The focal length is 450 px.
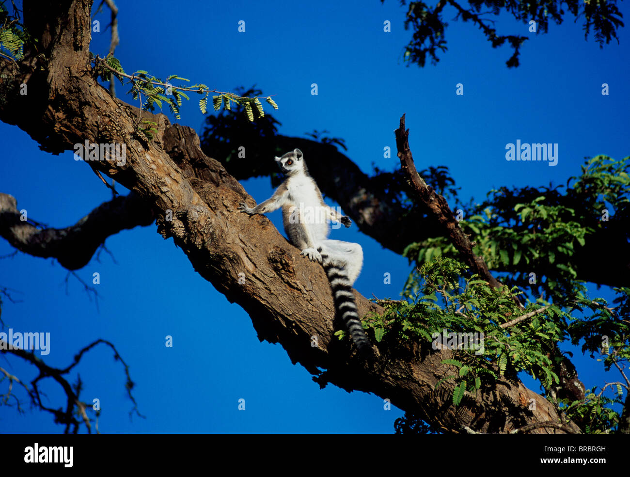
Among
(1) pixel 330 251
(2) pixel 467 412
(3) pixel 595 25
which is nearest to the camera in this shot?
(2) pixel 467 412

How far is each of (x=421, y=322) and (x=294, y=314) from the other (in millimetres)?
1230

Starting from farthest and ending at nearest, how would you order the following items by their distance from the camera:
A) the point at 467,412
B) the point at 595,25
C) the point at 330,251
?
1. the point at 595,25
2. the point at 330,251
3. the point at 467,412

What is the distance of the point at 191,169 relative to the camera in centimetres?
511

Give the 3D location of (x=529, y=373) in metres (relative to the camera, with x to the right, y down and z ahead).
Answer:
(2.10, 1.32, 4.43)

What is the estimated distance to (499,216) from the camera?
7.75 metres

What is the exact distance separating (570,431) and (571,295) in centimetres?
229

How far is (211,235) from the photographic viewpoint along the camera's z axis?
14.3ft

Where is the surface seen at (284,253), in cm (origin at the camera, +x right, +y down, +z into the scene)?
(-30, 15, 448)

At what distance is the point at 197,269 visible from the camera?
473 cm

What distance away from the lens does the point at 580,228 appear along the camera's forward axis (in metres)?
6.99

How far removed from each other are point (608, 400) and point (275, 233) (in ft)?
12.1

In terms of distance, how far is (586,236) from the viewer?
7328 mm

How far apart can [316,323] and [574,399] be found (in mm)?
3003

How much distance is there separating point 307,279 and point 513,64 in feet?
21.4

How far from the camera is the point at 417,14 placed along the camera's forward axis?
8539 mm

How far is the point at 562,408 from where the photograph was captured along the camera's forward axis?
182 inches

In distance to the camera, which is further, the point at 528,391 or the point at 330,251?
the point at 330,251

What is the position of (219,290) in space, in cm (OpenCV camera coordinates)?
(-98, 53, 465)

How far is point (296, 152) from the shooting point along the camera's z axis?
6.52 m

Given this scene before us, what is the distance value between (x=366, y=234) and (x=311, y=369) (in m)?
3.97

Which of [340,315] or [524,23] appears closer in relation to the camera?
[340,315]

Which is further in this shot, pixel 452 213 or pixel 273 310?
pixel 452 213
